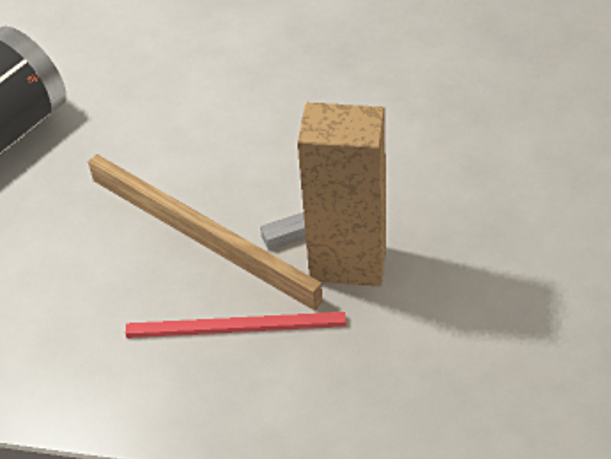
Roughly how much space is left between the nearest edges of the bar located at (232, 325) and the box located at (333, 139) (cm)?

2.5 cm

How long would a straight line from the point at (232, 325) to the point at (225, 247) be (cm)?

5.8 cm

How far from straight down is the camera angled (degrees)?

40 degrees

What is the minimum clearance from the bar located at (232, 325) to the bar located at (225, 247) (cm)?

0.5 cm

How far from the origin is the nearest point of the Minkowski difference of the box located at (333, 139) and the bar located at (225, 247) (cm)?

0.8 cm

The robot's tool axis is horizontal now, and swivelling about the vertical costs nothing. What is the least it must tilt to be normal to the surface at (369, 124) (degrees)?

90 degrees

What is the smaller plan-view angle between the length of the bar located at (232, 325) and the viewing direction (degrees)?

87 degrees

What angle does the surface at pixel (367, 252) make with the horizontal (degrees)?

90 degrees

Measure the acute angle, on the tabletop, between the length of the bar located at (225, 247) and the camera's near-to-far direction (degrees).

48 degrees

